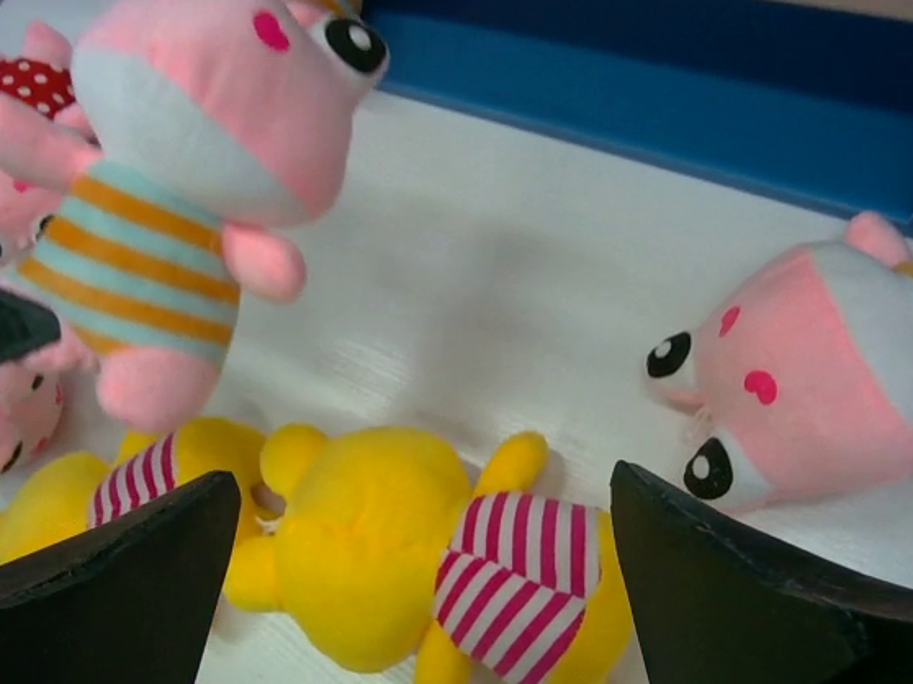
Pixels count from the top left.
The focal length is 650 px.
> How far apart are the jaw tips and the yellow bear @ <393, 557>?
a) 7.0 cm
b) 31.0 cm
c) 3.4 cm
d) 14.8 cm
d
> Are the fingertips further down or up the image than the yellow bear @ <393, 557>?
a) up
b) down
a
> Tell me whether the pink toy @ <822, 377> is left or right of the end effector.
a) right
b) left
a
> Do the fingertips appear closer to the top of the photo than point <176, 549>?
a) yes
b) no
a
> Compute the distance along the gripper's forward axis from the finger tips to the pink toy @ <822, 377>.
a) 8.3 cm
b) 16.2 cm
a
